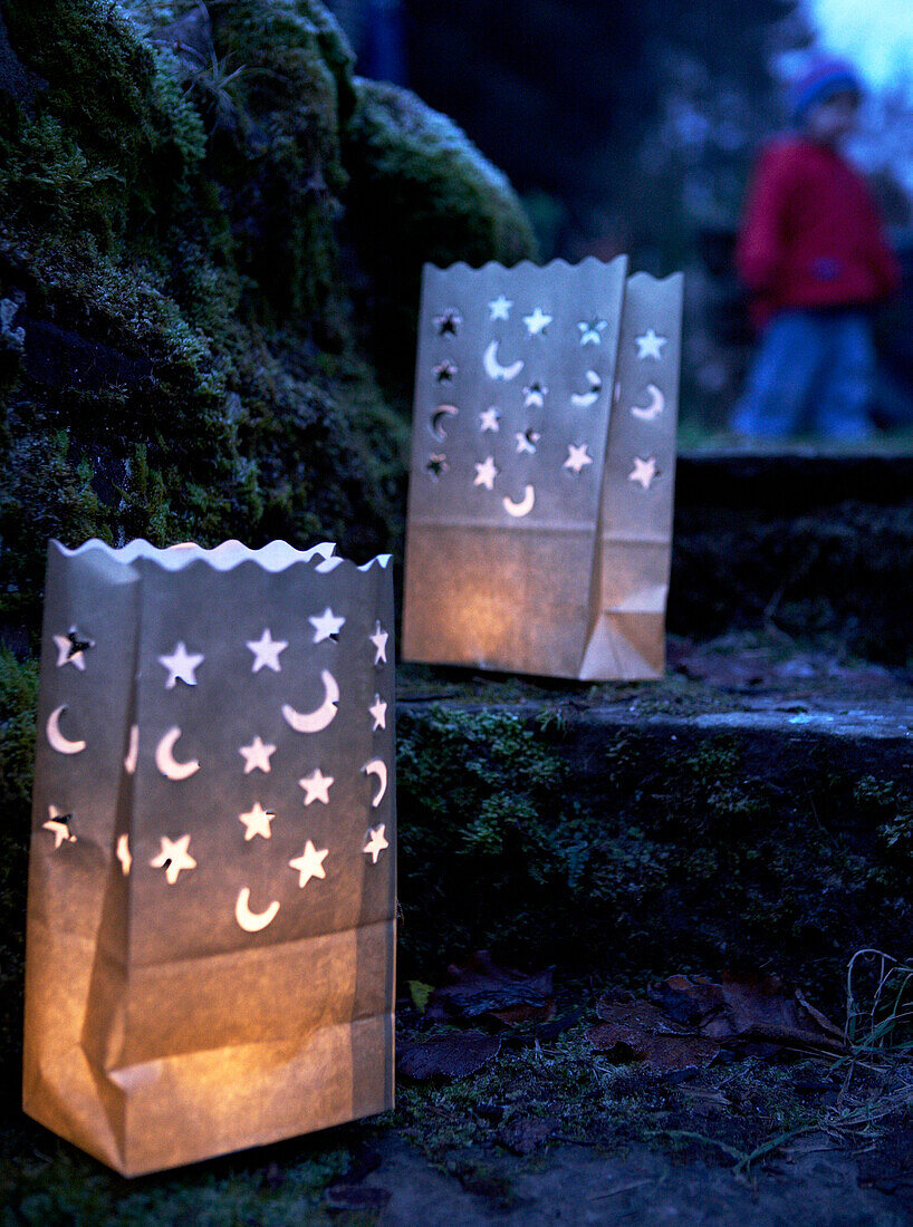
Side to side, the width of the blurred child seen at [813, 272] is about 0.41 m.
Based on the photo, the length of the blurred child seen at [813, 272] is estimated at 0.95 m.
